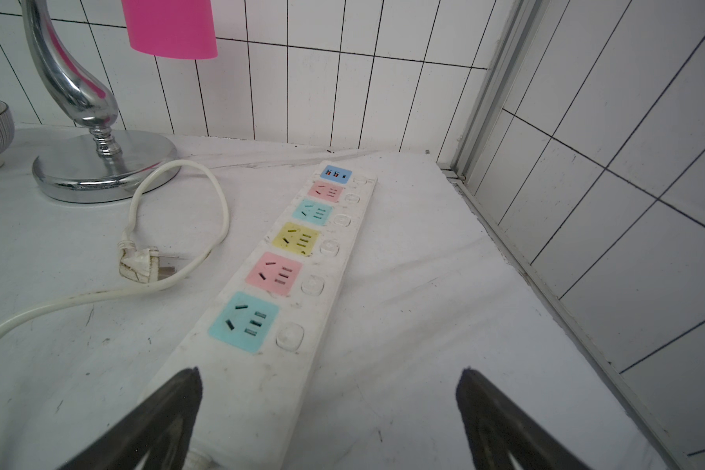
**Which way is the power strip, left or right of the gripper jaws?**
left

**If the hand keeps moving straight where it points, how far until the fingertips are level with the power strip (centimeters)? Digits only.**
5.3

